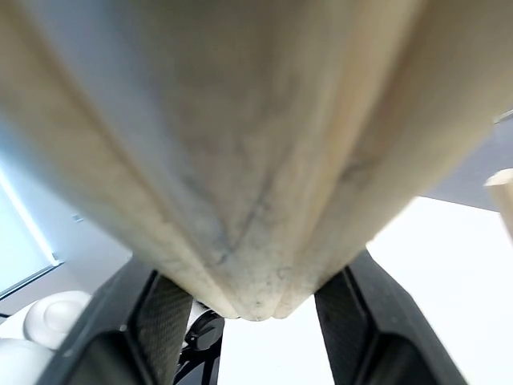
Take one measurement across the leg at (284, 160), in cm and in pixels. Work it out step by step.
Real size: about 7.3 cm
Edge pixels: (42, 160), (458, 160)
Apparent size = 458 - 42 = 416 px
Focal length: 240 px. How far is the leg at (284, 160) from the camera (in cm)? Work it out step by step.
Depth = focal length * real size / apparent size = 240 * 7.3 / 416 = 4.2 cm
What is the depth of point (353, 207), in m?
0.051
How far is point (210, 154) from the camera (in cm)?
4.1
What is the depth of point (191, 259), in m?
0.062
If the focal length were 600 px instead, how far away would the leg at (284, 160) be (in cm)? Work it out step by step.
Depth = focal length * real size / apparent size = 600 * 7.3 / 416 = 10.5 cm
